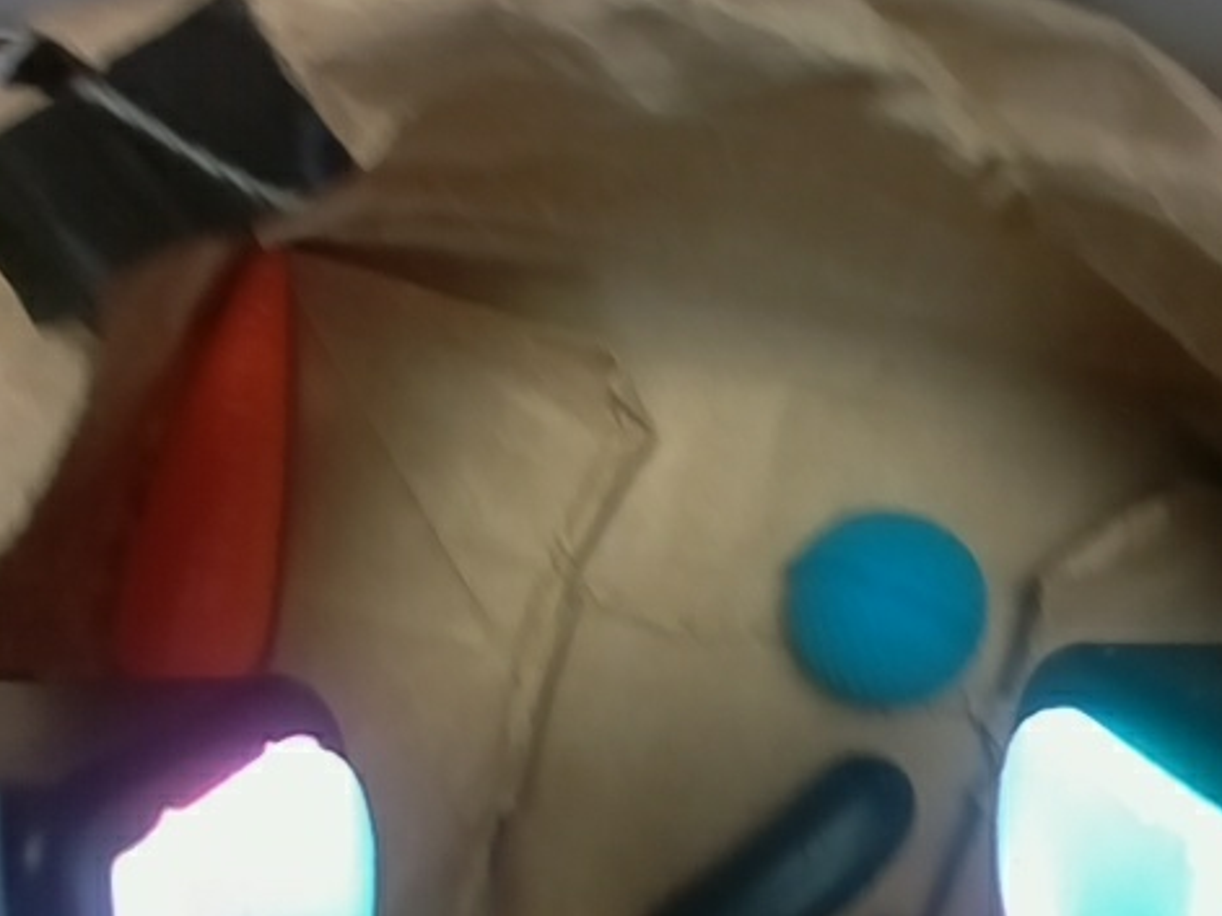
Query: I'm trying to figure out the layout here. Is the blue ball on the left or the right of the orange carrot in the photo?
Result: Right.
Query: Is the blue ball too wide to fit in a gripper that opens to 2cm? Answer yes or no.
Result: Yes.
